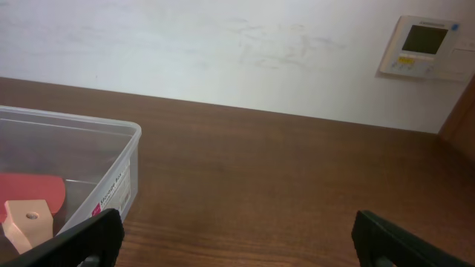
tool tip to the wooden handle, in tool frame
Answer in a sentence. For the tool tip to get to the wooden handle, move it 203mm to the left, 105mm down and 103mm forward.
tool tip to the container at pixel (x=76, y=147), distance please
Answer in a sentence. From the fingertips, the distance to the container comes to 290mm.
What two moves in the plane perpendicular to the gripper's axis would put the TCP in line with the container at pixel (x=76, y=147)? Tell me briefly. Shift 203mm to the left and 72mm down.
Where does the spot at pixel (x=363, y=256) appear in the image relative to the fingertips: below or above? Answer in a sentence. The spot at pixel (x=363, y=256) appears below the fingertips in the image.
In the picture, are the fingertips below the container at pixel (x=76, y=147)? Yes.
